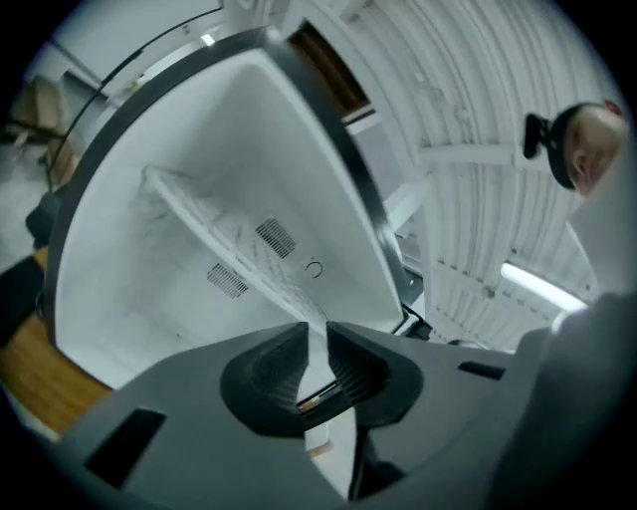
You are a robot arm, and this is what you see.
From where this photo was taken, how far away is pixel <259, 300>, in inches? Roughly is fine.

13in.

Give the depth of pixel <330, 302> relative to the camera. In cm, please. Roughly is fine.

34cm.

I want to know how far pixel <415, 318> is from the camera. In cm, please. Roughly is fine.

23cm.

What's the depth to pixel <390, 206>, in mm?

1400mm.

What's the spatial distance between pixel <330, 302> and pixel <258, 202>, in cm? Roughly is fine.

27cm.

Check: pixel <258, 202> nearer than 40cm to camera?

Yes.

